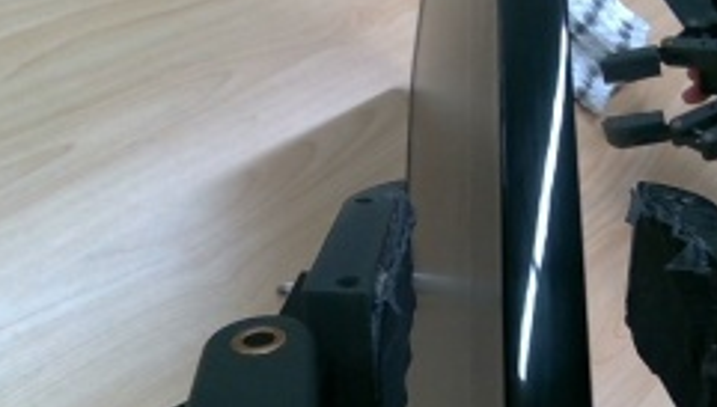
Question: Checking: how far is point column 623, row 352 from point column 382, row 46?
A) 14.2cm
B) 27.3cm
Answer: B) 27.3cm

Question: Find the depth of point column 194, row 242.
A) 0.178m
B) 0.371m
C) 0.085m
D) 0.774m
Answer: B) 0.371m

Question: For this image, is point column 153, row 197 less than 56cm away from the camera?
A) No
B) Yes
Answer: B) Yes

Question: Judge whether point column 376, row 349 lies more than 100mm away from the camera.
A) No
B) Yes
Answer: A) No

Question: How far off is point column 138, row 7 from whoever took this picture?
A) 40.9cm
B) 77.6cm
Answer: A) 40.9cm

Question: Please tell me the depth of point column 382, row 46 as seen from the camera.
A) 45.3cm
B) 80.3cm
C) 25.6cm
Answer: A) 45.3cm

